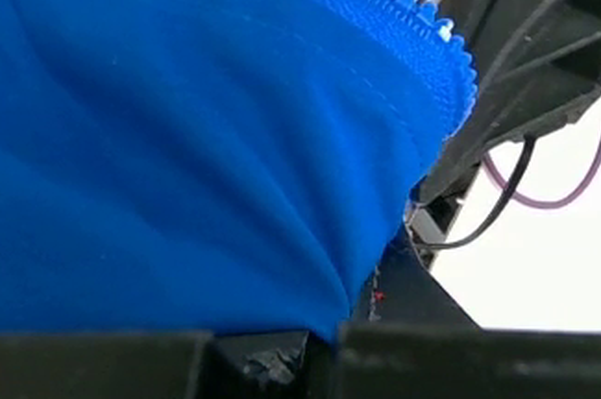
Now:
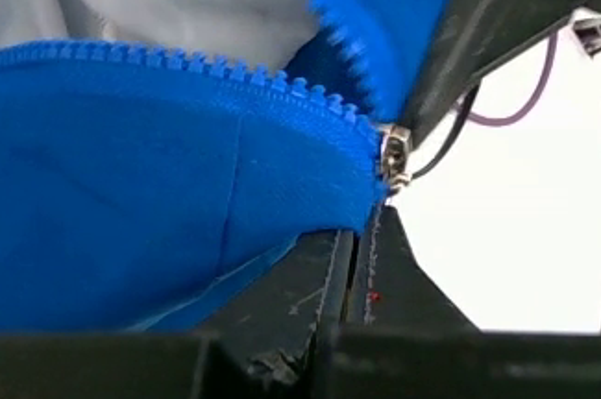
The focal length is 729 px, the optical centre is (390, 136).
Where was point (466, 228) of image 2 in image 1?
[503, 306]
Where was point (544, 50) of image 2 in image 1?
[594, 141]
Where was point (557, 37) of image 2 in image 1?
out of view
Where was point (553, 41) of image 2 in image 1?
out of view
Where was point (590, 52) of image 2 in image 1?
out of view
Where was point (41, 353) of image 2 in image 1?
on the gripper
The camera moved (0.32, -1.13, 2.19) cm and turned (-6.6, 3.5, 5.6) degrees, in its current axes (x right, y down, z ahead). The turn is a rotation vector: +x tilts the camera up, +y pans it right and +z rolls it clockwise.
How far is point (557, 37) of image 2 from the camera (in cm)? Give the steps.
In image 1: out of view, so can't triangulate
Depth by eye ≈ 74.0 cm
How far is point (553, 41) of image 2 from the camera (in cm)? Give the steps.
In image 1: out of view, so can't triangulate
Depth by eye ≈ 72.2 cm
